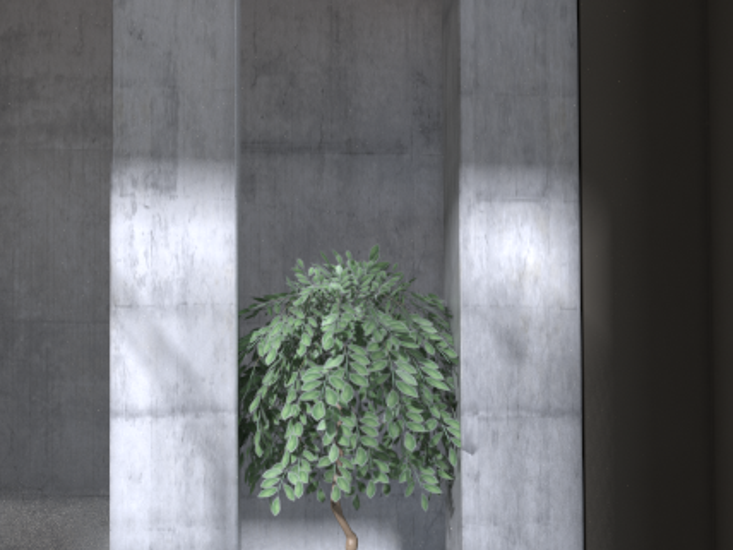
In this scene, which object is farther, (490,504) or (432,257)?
(432,257)

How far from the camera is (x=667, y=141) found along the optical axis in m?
5.13

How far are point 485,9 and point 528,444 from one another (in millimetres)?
1472

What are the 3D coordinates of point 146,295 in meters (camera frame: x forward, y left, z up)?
(4.95, 0.71, -0.07)

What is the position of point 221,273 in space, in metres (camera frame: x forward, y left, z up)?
(4.97, 0.47, 0.00)

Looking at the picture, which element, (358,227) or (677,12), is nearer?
(677,12)

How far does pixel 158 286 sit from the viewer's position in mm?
4958

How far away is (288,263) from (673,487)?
12.6 feet

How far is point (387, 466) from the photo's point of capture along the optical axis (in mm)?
4889

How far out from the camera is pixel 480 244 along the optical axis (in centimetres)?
504

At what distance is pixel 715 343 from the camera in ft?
16.4

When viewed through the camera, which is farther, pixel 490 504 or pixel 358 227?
pixel 358 227

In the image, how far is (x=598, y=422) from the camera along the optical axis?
4975 mm

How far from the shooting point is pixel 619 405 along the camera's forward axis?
4988mm

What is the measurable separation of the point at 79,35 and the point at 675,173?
4418mm

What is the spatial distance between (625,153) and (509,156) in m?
0.40

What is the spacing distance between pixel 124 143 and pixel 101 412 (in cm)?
351

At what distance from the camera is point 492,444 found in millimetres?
4946

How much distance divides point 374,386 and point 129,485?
86 centimetres

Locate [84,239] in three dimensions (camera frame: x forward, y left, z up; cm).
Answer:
(838, 154, 19)

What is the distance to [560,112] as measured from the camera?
512 cm
